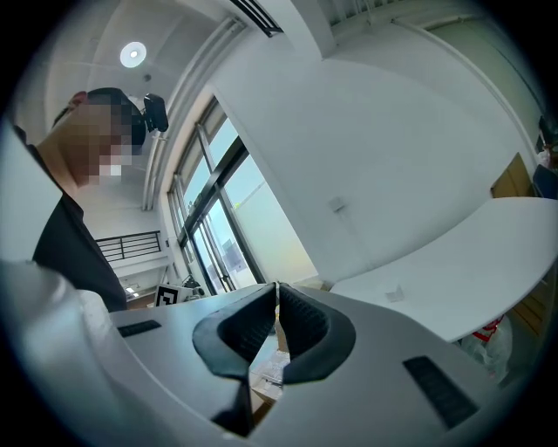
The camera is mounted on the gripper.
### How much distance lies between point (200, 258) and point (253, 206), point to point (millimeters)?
My estimate is 1936 mm.

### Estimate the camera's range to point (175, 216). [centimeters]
Point (175, 216) sits about 328.7 cm away.

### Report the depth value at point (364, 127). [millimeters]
That's 666 mm.

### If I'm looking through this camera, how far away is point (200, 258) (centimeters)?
254.6 cm.

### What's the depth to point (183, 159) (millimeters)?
Looks like 2882 mm.

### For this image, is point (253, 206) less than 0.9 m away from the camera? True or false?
false

